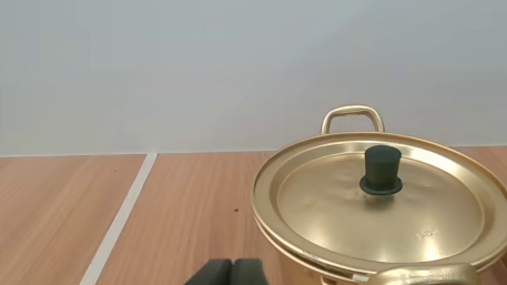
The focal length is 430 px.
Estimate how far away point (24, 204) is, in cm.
41.3
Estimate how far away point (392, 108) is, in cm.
47.3
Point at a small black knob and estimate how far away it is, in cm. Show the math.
Position in the image: (381, 181)
Endpoints: (381, 145), (381, 194)
Size in the image = 194 - 145 = 49 px
Real size ≈ 3.1 cm
Distance = focal length * real size / size in the image = 430 * 3.1 / 49 = 27.2 cm
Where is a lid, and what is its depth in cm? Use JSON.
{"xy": [356, 202], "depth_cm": 26.8}
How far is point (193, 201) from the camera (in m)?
0.413
